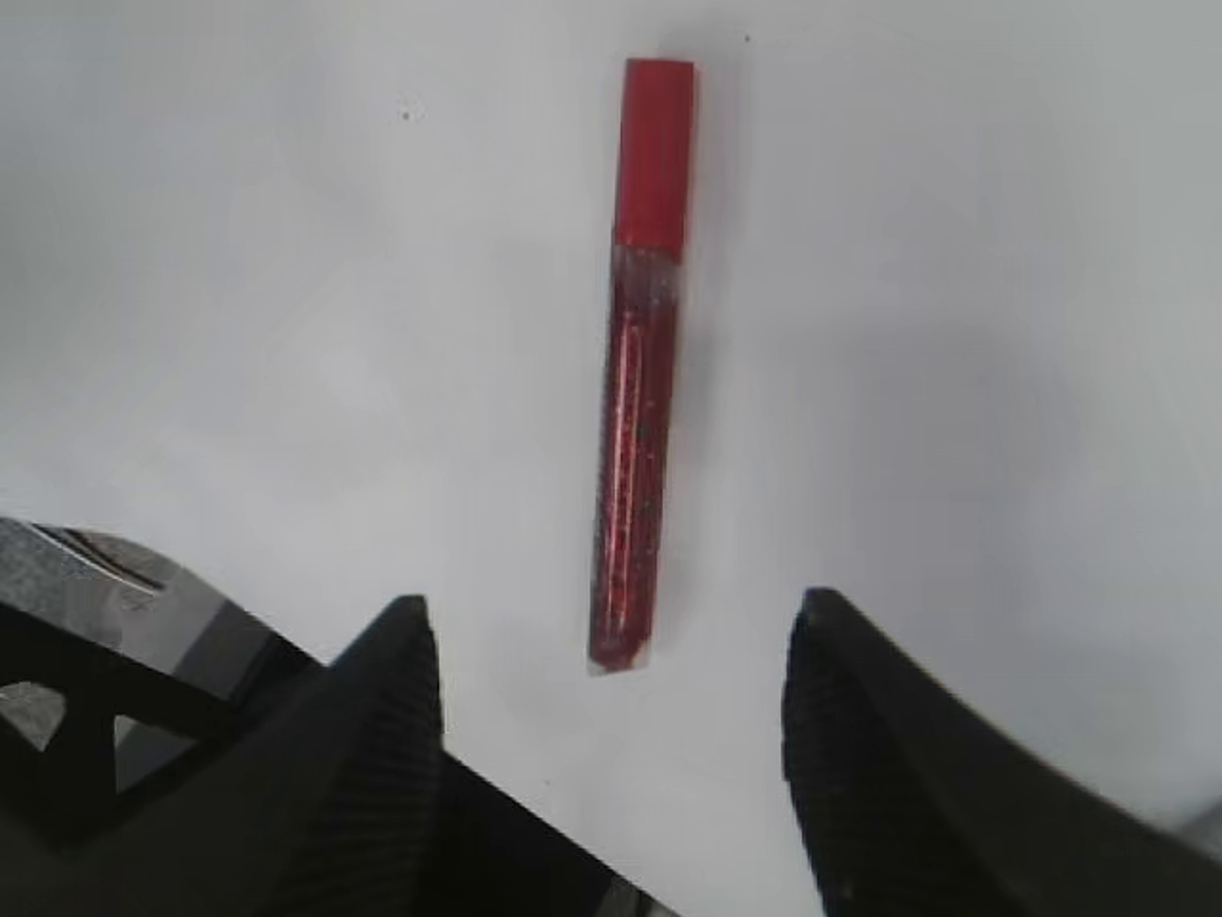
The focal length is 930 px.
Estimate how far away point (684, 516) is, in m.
0.20
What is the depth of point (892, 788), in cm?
8.4
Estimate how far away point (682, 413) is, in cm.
19.5
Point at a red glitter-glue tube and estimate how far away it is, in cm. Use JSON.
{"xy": [659, 86], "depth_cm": 16.2}
